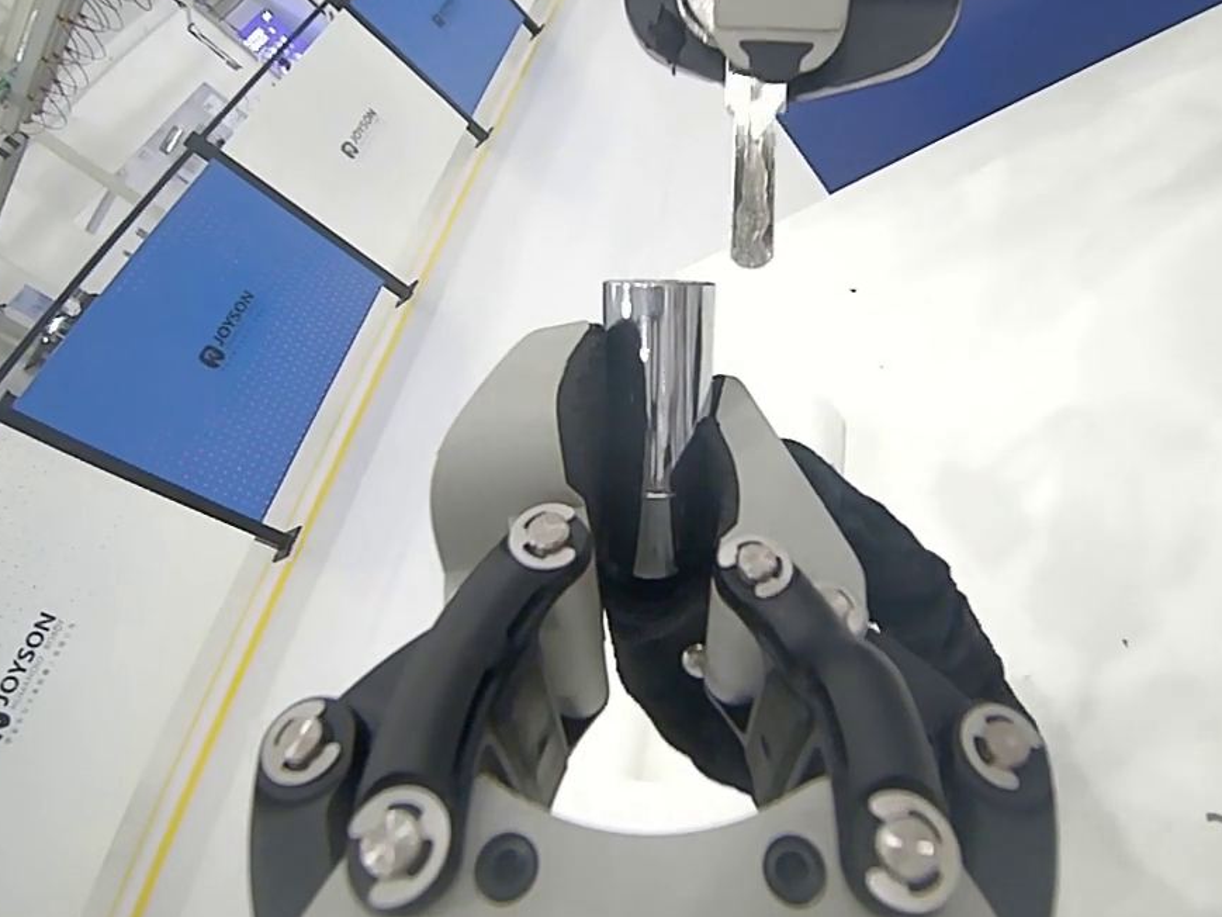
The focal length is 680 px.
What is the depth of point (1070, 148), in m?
0.494
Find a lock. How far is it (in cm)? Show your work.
Position in the image: (658, 326)
Edges: (658, 280), (658, 568)
Apparent size = 568 - 280 = 288 px
True size ~ 4.8 cm
Distance = focal length * true size / apparent size = 680 * 4.8 / 288 = 11.3 cm
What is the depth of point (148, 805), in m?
2.438
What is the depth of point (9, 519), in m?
2.327
